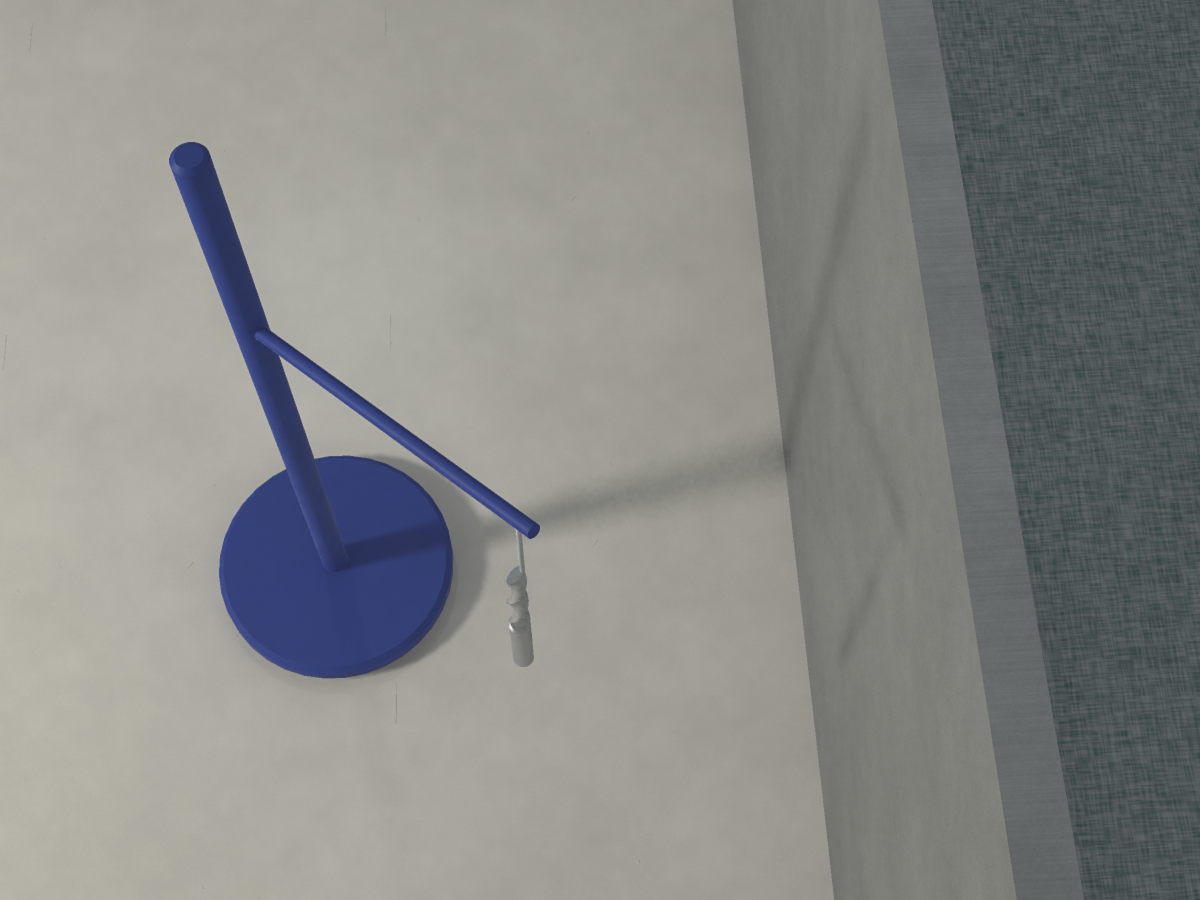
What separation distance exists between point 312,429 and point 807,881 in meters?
0.364

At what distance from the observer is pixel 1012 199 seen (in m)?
1.849

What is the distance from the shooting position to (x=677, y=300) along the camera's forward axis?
1.040m

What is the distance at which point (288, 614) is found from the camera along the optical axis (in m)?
0.945

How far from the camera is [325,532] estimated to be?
2.966ft

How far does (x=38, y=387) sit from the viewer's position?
3.327 ft

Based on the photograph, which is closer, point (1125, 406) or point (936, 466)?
point (936, 466)

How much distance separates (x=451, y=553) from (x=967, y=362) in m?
0.419

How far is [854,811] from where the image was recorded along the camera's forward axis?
32.38 inches

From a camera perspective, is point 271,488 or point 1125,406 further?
point 1125,406

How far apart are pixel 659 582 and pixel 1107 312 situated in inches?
38.44

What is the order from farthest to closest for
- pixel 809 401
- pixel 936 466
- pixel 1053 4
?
pixel 1053 4
pixel 809 401
pixel 936 466

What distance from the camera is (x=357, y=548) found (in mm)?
961

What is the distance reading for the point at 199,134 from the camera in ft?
3.557

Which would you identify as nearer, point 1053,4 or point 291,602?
point 291,602

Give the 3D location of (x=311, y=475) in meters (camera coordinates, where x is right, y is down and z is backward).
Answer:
(-0.135, 0.012, -0.842)

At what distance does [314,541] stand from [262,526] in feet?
0.186

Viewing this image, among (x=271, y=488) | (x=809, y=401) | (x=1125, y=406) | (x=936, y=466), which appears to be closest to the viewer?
(x=936, y=466)

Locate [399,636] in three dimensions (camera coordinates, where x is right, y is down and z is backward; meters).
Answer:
(-0.105, 0.098, -0.940)

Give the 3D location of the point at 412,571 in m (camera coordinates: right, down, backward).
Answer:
(-0.100, 0.065, -0.955)

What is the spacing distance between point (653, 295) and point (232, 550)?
0.281 m

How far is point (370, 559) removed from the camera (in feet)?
3.143

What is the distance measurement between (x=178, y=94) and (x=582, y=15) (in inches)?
9.99
